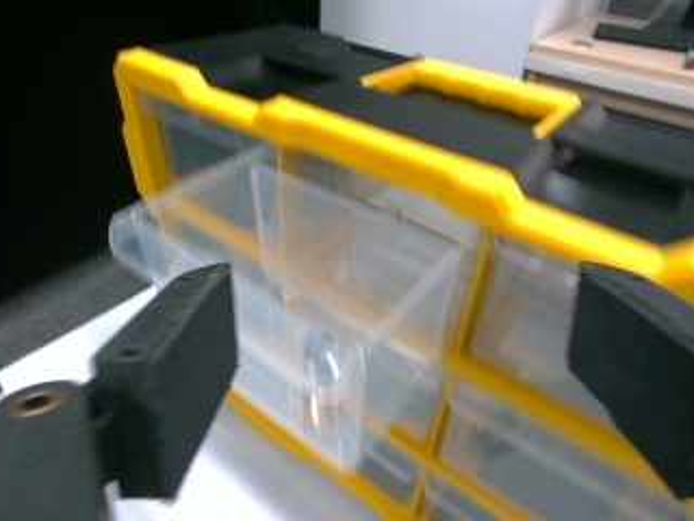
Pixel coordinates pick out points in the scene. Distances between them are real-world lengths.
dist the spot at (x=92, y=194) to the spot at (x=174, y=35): 546 mm
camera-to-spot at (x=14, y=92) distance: 1172 mm
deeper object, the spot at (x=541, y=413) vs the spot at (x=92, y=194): the spot at (x=92, y=194)
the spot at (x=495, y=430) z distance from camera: 247 mm
